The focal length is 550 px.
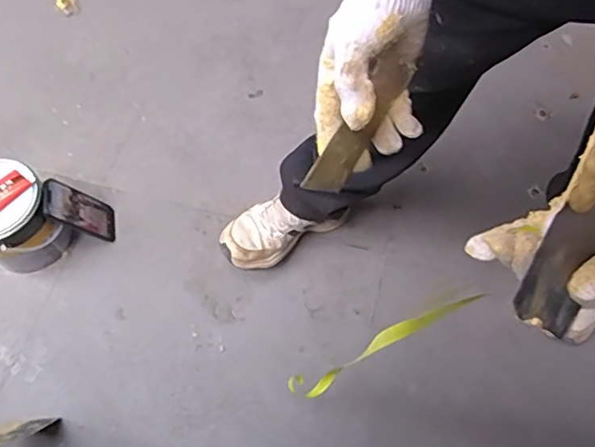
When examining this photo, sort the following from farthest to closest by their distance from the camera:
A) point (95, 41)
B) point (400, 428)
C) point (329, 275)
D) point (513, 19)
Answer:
point (95, 41)
point (329, 275)
point (400, 428)
point (513, 19)

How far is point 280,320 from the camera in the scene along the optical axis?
1002 millimetres

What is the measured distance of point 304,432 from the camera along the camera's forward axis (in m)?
0.935

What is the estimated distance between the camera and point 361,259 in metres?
1.054

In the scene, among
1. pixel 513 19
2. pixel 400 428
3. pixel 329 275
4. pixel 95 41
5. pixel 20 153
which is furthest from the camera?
pixel 95 41

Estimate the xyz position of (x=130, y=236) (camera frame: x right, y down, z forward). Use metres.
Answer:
(-0.324, 0.025, 1.080)

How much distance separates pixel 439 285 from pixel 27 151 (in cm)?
87.8

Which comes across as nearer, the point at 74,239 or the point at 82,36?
the point at 74,239

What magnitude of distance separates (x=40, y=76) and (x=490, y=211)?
1017 mm

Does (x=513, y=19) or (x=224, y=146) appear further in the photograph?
(x=224, y=146)

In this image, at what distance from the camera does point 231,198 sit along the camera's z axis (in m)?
1.116

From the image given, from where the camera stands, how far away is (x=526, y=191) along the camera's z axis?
1.113m

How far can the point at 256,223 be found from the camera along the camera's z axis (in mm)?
977

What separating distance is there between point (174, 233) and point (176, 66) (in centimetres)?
41.5

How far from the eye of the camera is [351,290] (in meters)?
1.024

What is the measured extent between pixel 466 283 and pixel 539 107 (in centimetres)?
46.0

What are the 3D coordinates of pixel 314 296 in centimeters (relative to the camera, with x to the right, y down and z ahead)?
(3.2, 13.6, 102.2)

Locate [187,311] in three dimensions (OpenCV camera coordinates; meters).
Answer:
(-0.200, 0.160, 1.014)

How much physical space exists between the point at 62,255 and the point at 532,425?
93.7cm

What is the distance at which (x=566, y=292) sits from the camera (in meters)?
0.310

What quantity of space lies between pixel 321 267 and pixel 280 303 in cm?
10.3

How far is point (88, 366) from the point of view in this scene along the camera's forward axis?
96.8 centimetres
